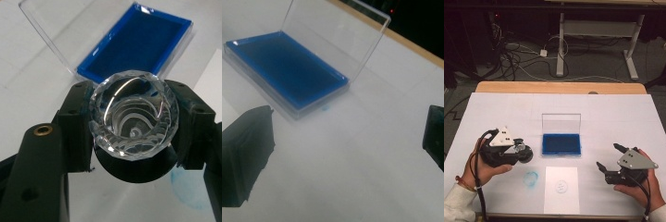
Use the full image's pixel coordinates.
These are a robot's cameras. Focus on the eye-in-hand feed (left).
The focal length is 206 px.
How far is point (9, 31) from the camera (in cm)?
30.4
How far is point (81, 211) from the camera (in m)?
0.180
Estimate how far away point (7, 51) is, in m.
0.285
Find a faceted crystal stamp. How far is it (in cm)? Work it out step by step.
Position in the image: (133, 119)
Edges: (134, 70), (134, 160)
Size in pixels = 160 - 70 = 90 px
Actual size ≈ 4.2 cm
Distance = focal length × actual size / size in pixels = 206 × 4.2 / 90 = 9.6 cm
